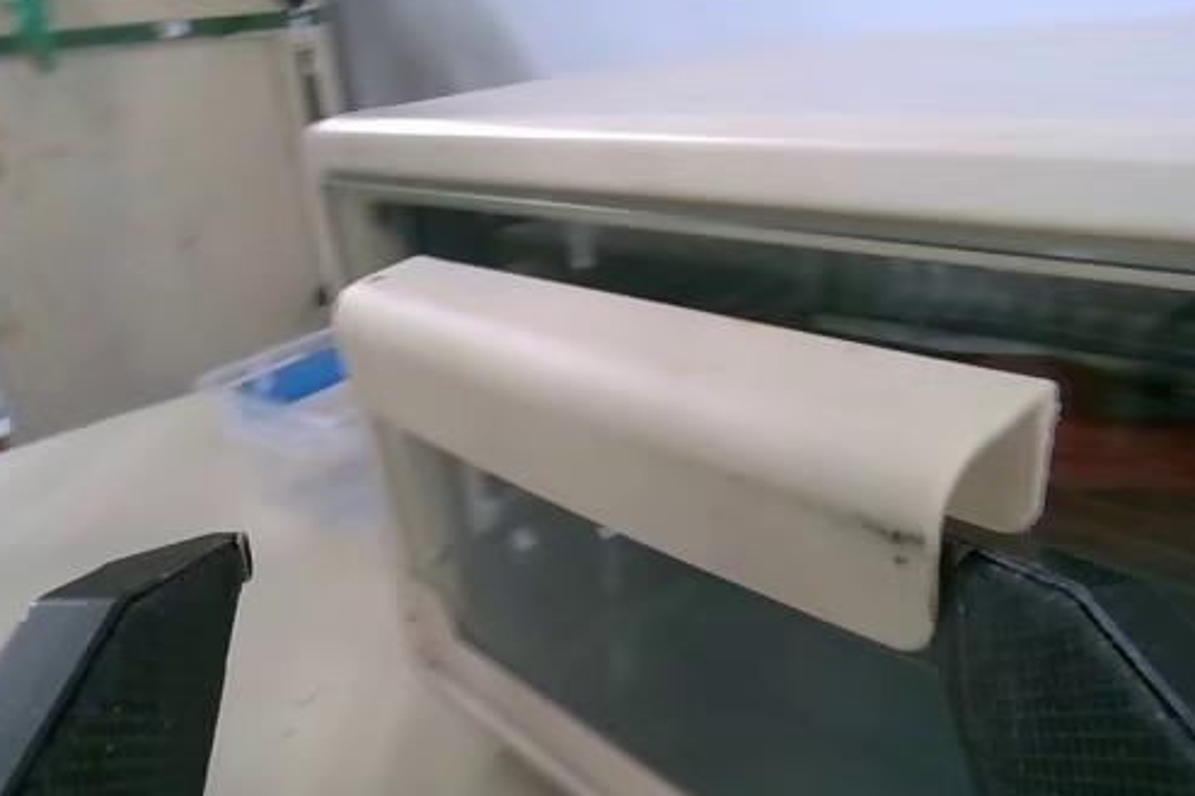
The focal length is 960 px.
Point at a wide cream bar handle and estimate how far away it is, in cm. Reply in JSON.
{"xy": [797, 463], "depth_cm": 10.1}
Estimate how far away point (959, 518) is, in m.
0.10
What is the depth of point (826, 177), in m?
0.13
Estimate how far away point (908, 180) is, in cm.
12.1
